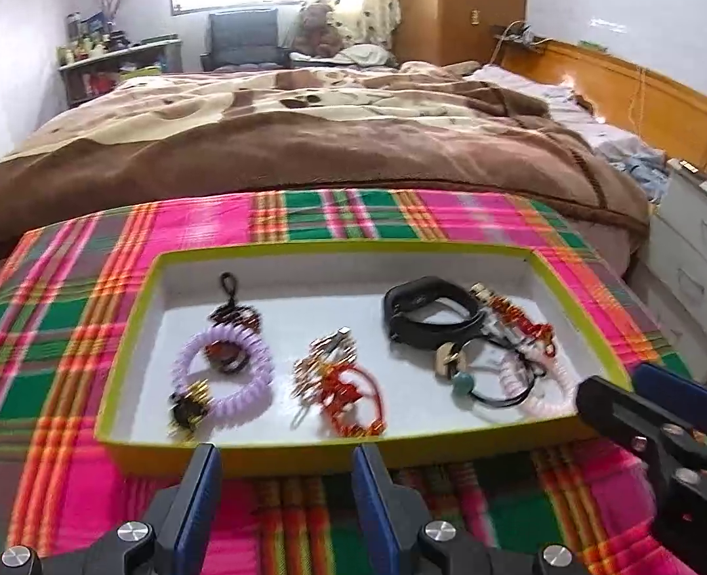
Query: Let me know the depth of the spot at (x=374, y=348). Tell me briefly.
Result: It's roughly 238mm from the lens.
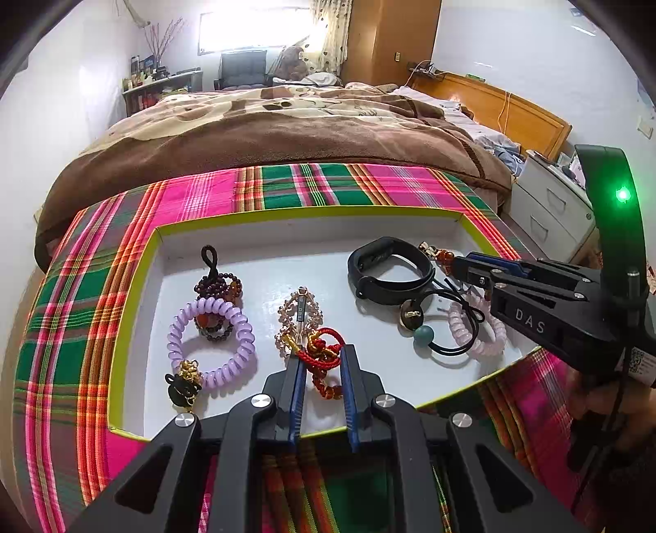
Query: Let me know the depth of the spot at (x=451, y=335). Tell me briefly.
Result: It's roughly 161mm from the lens.
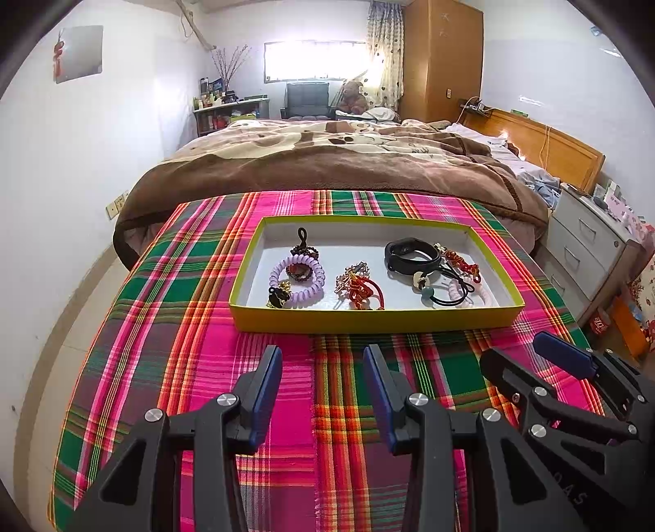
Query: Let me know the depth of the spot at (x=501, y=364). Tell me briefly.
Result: It's roughly 106mm from the lens.
